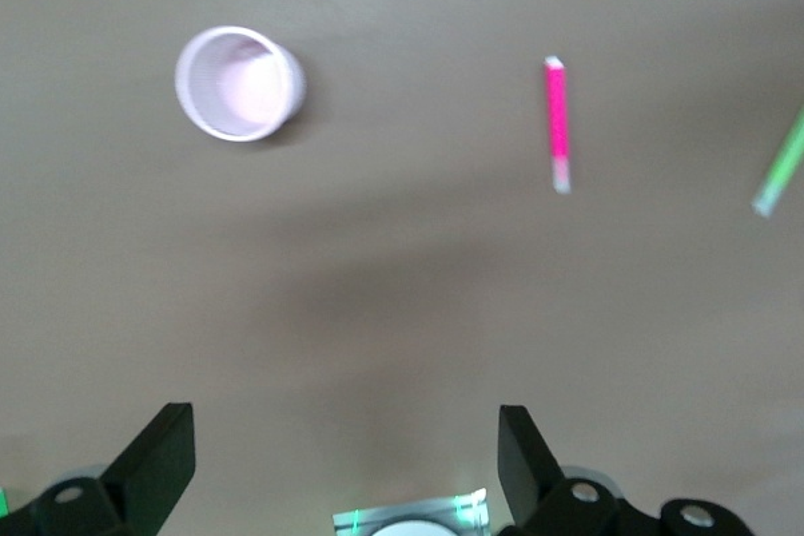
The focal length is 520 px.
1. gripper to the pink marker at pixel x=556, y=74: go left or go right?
Right.
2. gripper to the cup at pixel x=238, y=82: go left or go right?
Left.
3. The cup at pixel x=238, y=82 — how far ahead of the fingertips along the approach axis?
33.7 centimetres.
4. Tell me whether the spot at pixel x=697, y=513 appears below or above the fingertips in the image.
Below.
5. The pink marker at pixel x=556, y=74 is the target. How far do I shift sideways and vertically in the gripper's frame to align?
17.8 centimetres right; 17.3 centimetres up.
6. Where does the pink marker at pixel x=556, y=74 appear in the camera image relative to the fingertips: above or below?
Above.
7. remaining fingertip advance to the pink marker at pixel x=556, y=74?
34.7 centimetres.
